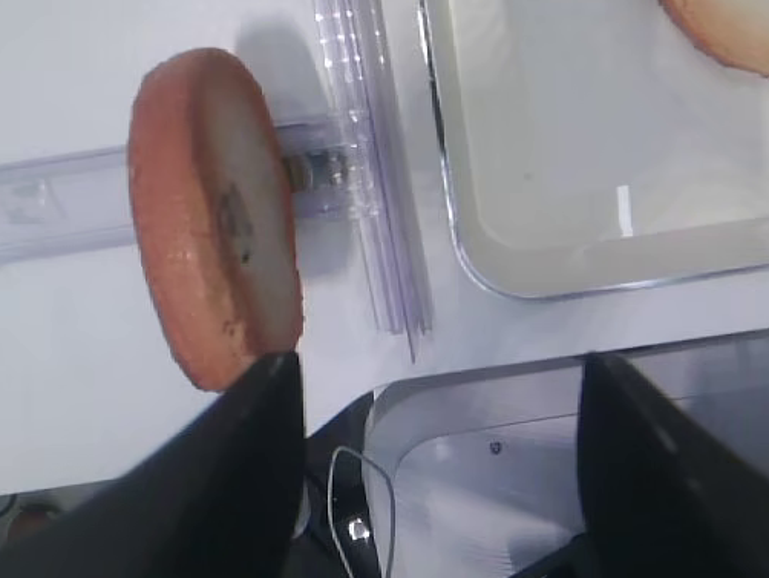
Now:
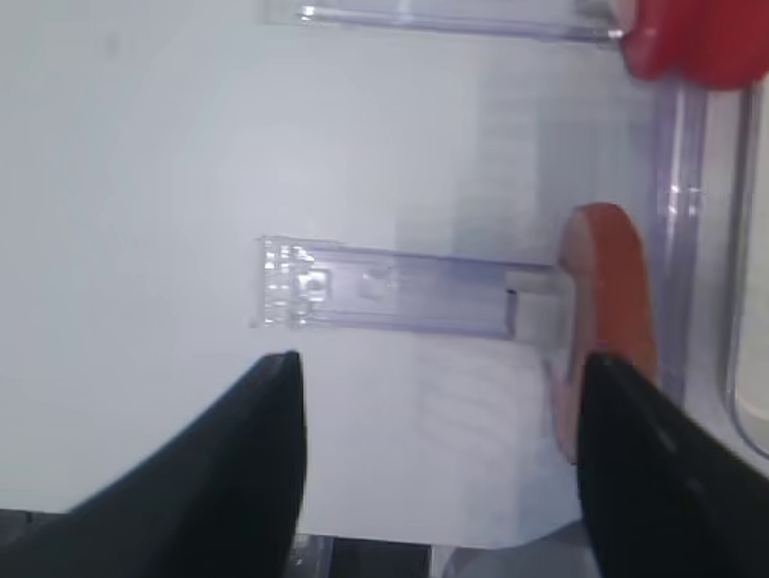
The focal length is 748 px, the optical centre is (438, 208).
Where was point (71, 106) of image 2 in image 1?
out of view
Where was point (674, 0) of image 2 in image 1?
out of view
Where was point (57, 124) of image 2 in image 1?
out of view
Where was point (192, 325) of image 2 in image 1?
out of view
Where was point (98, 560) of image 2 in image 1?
on the gripper
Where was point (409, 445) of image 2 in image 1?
[136, 371]
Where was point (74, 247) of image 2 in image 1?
out of view
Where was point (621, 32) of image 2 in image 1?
out of view
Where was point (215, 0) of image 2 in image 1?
out of view
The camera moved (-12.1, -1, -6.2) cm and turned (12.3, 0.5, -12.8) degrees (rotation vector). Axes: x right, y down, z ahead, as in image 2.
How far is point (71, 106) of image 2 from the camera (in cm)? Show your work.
Same point in image 1: out of view, so can't triangulate
Depth by eye: about 31.5 cm
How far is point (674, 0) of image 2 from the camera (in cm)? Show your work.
Same point in image 1: out of view, so can't triangulate
Depth by eye: about 24.9 cm
